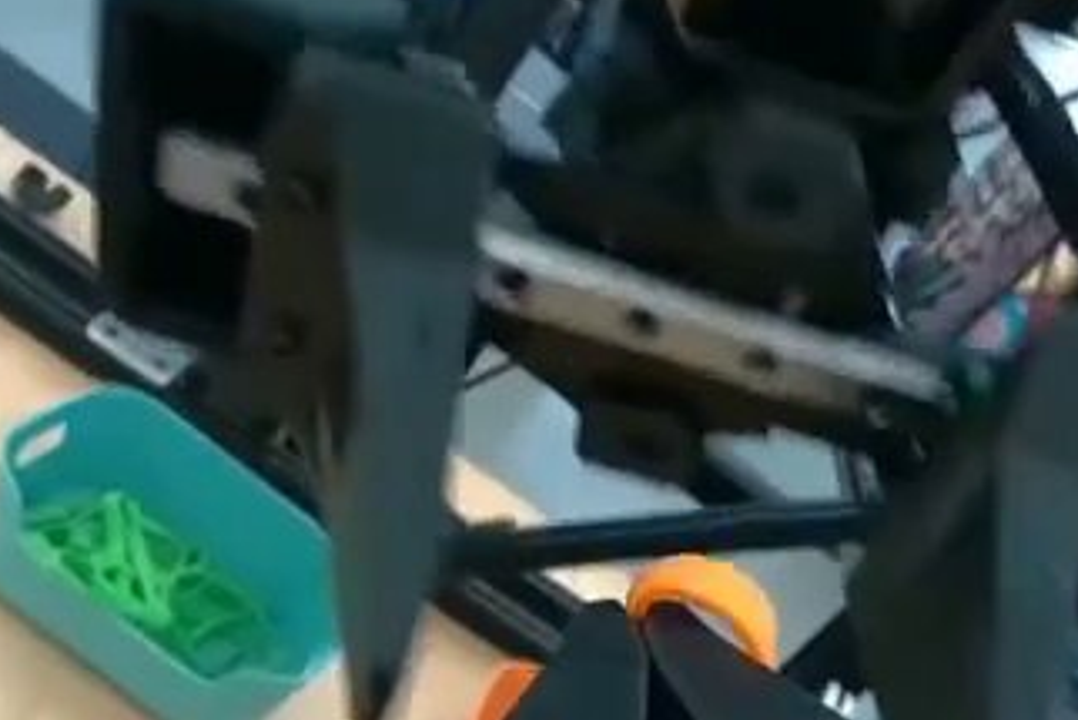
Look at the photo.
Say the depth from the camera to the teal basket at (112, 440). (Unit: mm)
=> From where the picture was taken, the teal basket at (112, 440) is about 482 mm away.
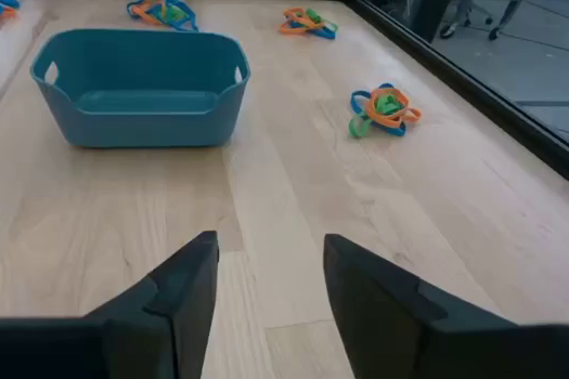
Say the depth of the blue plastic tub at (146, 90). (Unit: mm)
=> From where the picture was taken, the blue plastic tub at (146, 90) is about 335 mm away.
